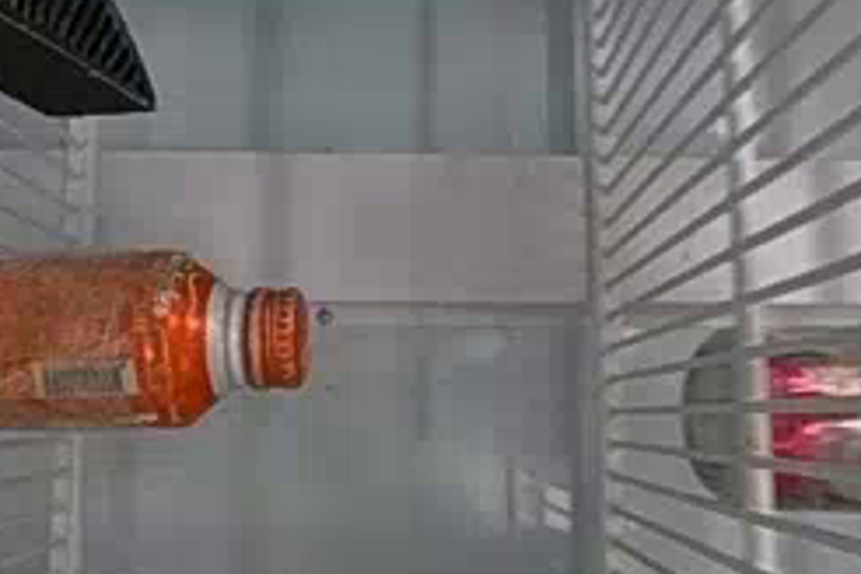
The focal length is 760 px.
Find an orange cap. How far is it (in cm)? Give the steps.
Location: (278, 306)
Edges: (278, 292), (278, 386)
Span in the image = 386 - 292 = 94 px
Actual span ~ 3.3 cm
Depth = focal length * actual span / span in the image = 760 * 3.3 / 94 = 26.7 cm
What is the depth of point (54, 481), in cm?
38.0
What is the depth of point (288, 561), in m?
0.41
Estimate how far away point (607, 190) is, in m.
0.41
